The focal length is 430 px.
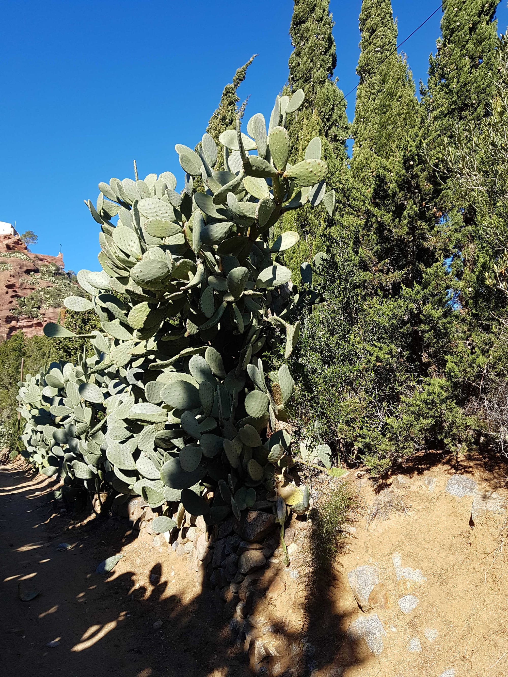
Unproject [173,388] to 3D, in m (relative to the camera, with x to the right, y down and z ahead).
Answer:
(-0.57, 0.35, 3.05)

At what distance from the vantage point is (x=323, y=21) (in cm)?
1055

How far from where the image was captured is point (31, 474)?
34.0ft

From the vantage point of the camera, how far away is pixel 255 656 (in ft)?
8.50

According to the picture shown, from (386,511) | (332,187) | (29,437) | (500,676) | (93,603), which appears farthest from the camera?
(29,437)

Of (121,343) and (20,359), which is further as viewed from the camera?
(20,359)

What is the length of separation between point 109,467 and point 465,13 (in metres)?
8.19

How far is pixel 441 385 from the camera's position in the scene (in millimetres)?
3076

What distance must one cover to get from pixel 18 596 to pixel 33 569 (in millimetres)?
620

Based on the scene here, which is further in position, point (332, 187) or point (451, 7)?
point (451, 7)

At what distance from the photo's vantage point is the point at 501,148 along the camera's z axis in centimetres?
322

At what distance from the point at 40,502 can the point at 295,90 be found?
10.7 meters

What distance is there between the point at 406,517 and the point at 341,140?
27.4 ft

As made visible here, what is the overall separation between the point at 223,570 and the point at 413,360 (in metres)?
2.23

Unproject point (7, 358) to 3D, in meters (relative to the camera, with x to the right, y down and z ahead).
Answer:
(-9.57, 0.78, 16.73)

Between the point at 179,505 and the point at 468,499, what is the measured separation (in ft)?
7.98

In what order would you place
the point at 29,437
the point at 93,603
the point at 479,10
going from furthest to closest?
the point at 29,437 → the point at 479,10 → the point at 93,603

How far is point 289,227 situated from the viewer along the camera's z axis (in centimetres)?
759

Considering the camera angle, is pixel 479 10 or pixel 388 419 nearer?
pixel 388 419

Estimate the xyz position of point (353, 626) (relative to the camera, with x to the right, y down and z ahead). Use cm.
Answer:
(56, 161, 241)

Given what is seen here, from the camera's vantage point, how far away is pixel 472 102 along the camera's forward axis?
20.4ft

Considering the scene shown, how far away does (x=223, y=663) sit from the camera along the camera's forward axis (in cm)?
271

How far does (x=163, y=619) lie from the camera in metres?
3.31
